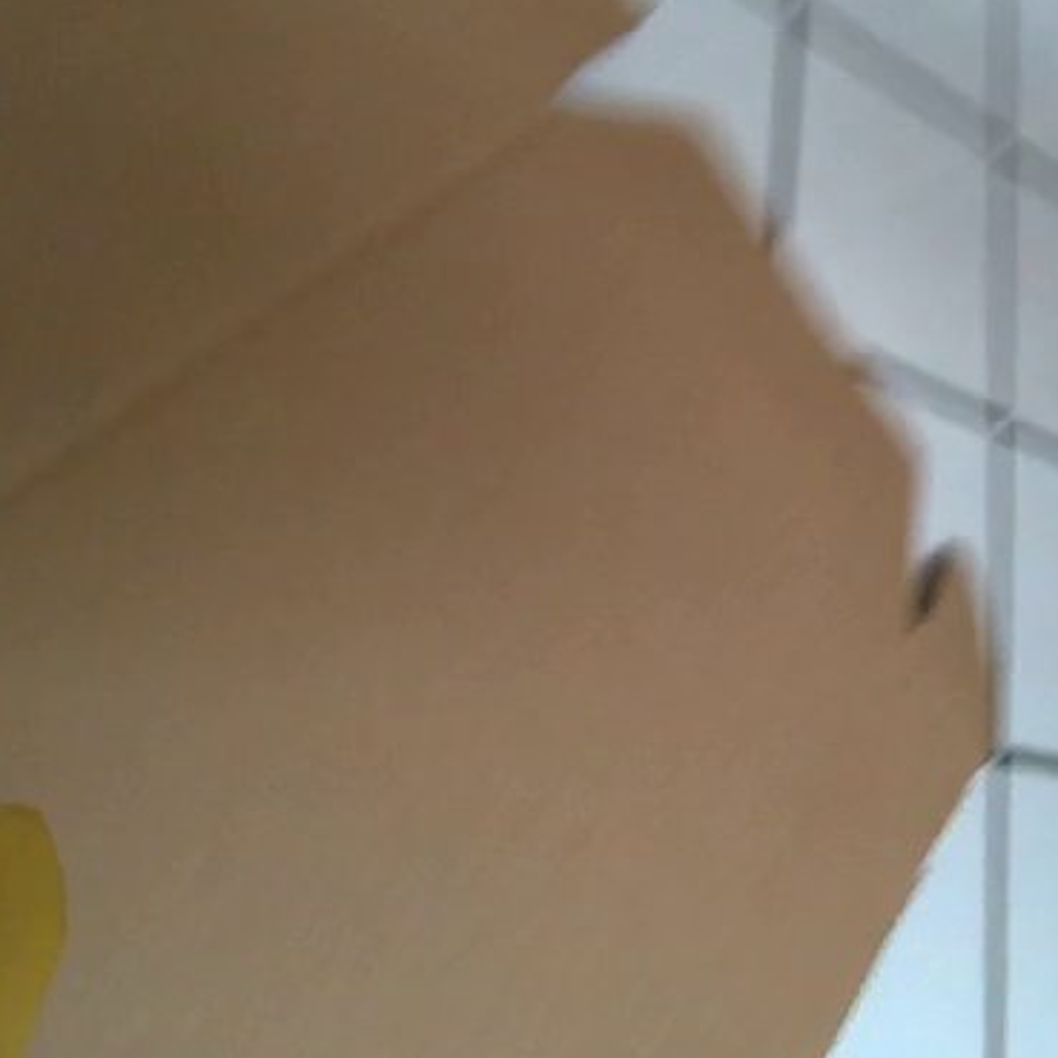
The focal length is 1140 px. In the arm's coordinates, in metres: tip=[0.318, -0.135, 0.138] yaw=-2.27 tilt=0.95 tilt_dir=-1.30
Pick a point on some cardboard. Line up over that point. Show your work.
Cardboard: at (471, 701)
Where the gripper would land: (155, 816)
Offset right in the image ≈ 0.059 m
Offset up in the image ≈ 0.021 m
Image right, in the arm's axes = (cos(yaw), sin(yaw)) = (cos(-2.27), sin(-2.27)) = (-0.644, -0.765)
Image up, in the arm's axes = (-sin(yaw), cos(yaw)) = (0.765, -0.644)
Move = offset right * image right + offset up * image up = 0.059 * (-0.644, -0.765) + 0.021 * (0.765, -0.644) = (-0.022, -0.059) m
Target = tip + move = (0.318, -0.135) + (-0.022, -0.059) = (0.296, -0.194) m
Length of the move = sqrt((-0.022)^2 + (-0.059)^2) = 0.063 m
Lined up before moving (within 0.02 m)? 0.063 >= 0.02, so no
